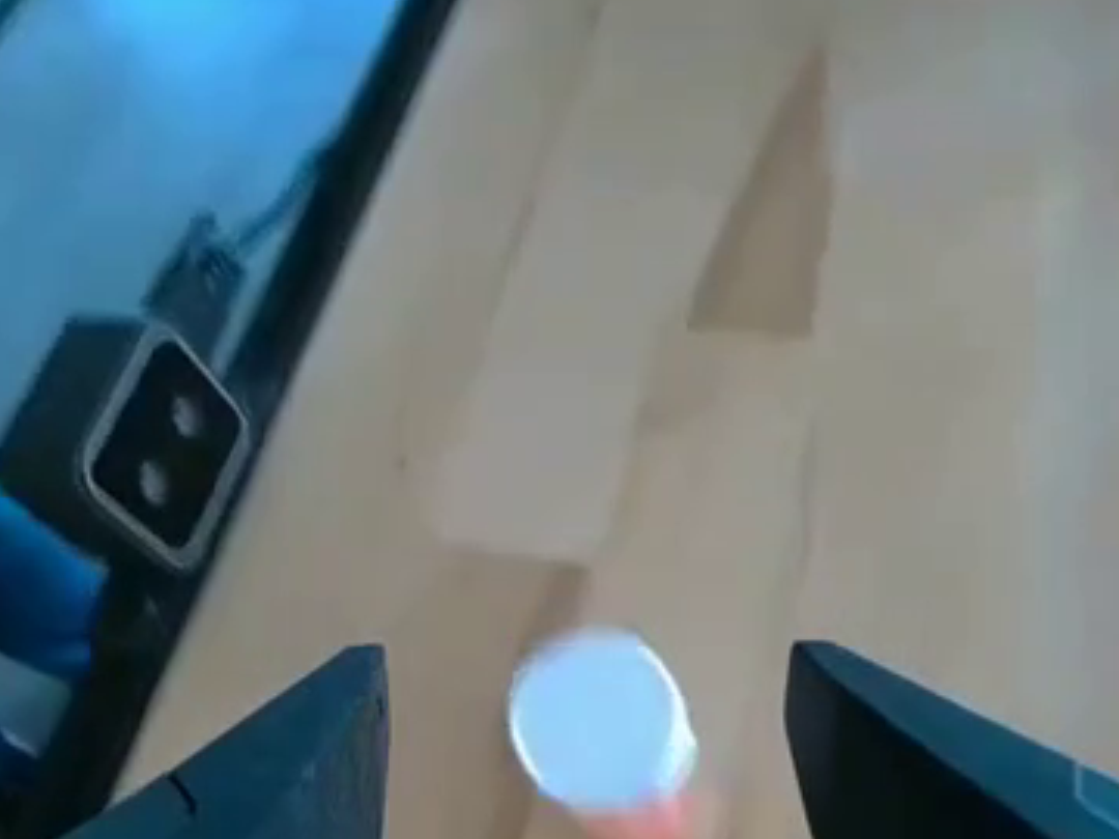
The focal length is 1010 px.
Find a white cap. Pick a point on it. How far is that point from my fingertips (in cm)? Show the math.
Where the fingertips would meet: pixel (606, 683), depth ≈ 10.9 cm
White cap: pixel (598, 716), depth ≈ 15.2 cm
Ahead = object depth - fingertip depth = 15.2 - 10.9 = 4.3 cm
Right of the fingertips ≈ 0.3 cm
Down from the fingertips ≈ 1.2 cm
Total distance = √(ahead² + right² + down²) = √(4.3² + 0.3² + 1.2²) = 4.5 cm
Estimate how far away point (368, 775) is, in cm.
9.1
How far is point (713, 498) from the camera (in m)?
0.23
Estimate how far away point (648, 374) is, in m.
0.25
